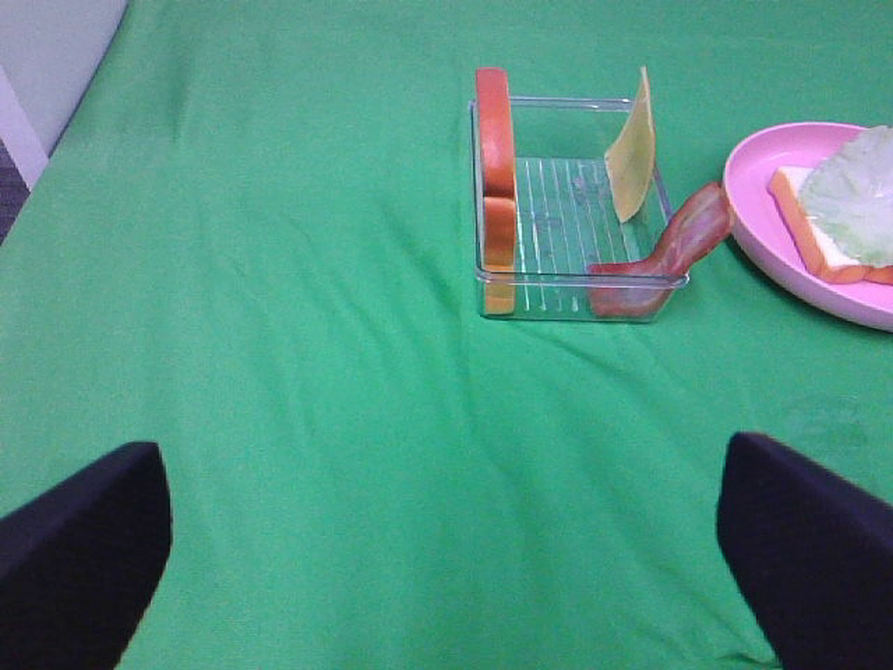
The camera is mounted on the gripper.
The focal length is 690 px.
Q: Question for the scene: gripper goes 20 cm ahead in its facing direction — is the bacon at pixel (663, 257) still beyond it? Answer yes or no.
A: yes
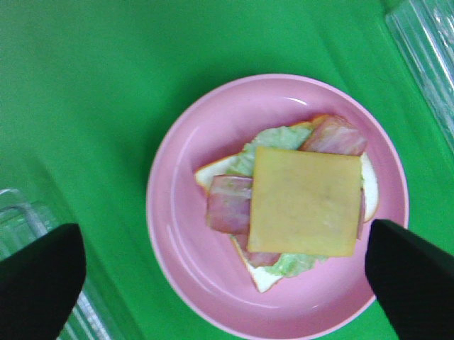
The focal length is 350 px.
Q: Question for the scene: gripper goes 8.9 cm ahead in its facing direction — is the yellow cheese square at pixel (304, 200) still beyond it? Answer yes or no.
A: yes
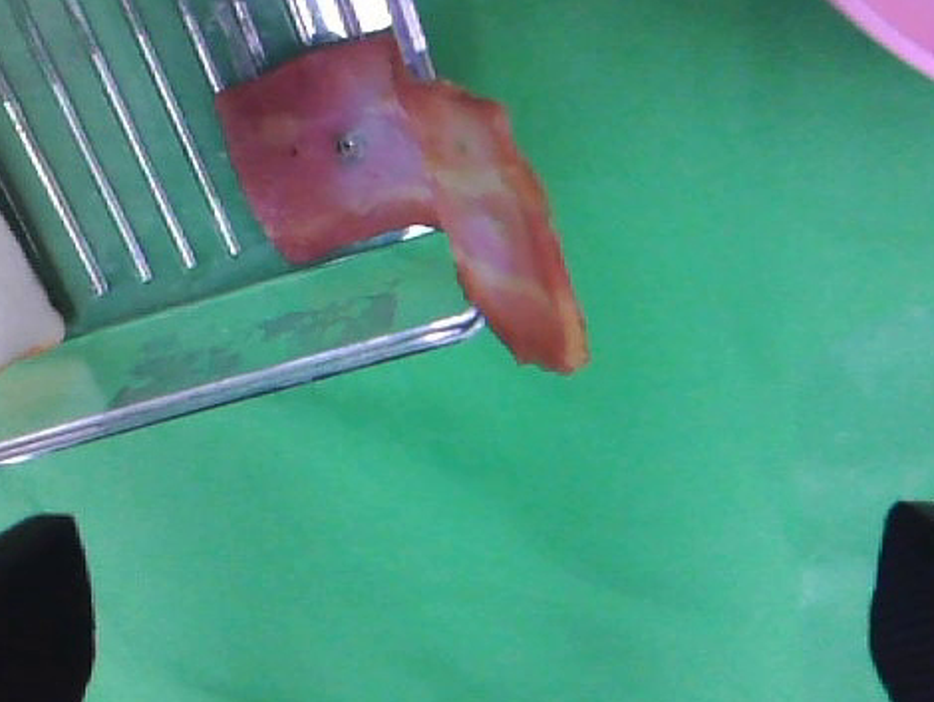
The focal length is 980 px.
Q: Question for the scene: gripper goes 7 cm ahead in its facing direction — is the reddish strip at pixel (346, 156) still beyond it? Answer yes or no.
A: yes
